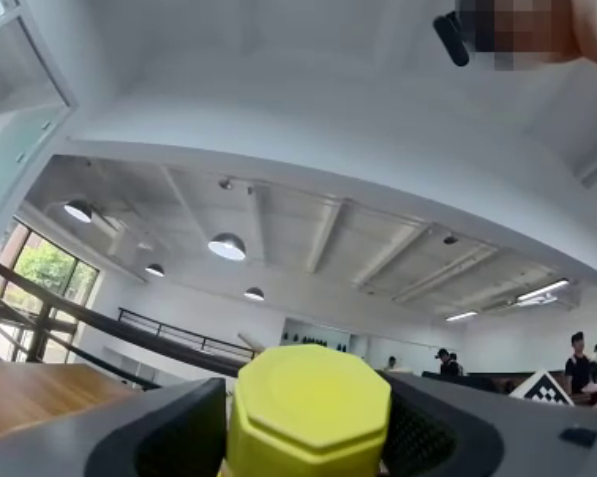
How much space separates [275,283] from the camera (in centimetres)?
695.6

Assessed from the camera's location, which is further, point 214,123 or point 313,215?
point 313,215

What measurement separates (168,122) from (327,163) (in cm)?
127.6

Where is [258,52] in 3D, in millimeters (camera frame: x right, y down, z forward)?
(-402, -1921, 2117)

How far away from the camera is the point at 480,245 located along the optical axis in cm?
388.4

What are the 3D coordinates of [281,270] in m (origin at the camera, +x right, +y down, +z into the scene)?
(-0.500, 0.982, 7.124)

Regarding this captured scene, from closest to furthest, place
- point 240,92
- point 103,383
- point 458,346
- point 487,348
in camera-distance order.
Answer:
1. point 103,383
2. point 240,92
3. point 487,348
4. point 458,346

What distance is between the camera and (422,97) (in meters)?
2.00

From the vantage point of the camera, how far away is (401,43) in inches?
73.84

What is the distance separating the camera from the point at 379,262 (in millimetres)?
5361

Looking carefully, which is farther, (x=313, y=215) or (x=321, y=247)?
(x=321, y=247)

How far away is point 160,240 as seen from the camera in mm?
6173

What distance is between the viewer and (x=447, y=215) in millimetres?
1512

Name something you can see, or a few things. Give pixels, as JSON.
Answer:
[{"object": "yellow cup", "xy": [305, 463]}]

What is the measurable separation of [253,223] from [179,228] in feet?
7.17

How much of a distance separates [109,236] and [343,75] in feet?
17.35

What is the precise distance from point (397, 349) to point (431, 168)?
22.126 feet

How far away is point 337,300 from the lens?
698.2 cm
